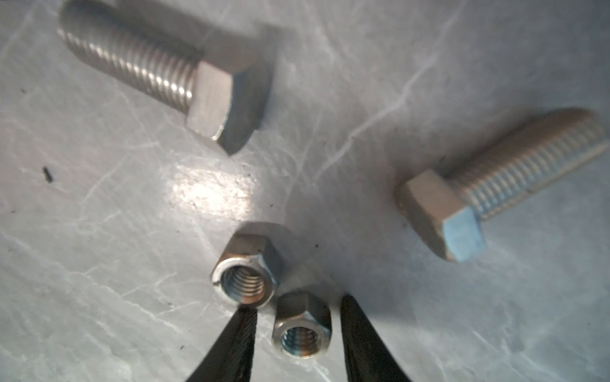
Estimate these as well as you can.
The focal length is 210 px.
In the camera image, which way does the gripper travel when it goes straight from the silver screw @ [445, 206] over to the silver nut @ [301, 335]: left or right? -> left
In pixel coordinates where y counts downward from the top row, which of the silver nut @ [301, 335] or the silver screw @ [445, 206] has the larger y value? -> the silver nut
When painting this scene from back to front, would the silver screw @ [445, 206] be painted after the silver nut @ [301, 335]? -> yes
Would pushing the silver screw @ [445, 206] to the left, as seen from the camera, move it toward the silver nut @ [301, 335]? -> yes
